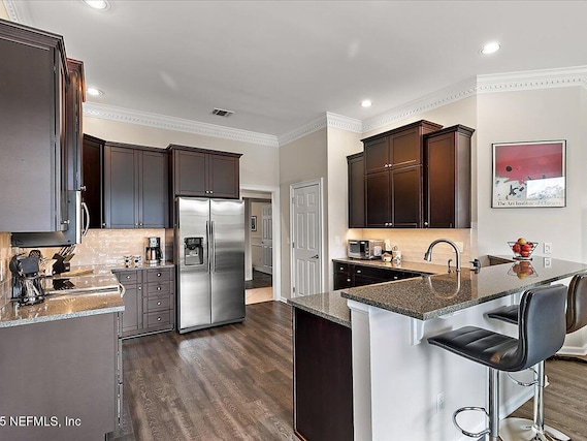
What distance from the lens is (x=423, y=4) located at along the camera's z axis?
244cm

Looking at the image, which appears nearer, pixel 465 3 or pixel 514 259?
pixel 465 3

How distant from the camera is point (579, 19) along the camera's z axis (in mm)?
2608

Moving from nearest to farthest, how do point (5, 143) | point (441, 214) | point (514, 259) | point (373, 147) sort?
point (5, 143)
point (514, 259)
point (441, 214)
point (373, 147)

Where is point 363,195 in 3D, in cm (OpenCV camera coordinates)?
(103, -37, 480)

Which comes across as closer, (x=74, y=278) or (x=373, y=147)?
(x=74, y=278)

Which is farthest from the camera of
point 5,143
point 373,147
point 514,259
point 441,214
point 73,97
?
point 373,147

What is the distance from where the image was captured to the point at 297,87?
393cm

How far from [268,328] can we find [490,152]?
348cm

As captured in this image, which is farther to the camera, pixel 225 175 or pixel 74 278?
pixel 225 175

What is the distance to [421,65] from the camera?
3.38m

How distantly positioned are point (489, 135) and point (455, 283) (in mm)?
2508

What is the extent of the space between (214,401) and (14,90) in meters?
2.47

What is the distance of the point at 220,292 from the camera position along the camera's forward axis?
457 cm

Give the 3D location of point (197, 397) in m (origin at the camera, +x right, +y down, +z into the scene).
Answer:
(-0.79, 1.45, 2.71)

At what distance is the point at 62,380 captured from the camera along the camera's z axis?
1.90 m

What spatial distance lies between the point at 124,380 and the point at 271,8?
11.2ft

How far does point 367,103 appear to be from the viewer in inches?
175

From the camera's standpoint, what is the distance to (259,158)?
592cm

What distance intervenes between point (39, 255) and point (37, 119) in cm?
167

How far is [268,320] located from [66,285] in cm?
268

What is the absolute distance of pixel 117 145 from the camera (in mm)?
4320

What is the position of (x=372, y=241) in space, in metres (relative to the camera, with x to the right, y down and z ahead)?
(1.18, 0.31, 4.84)
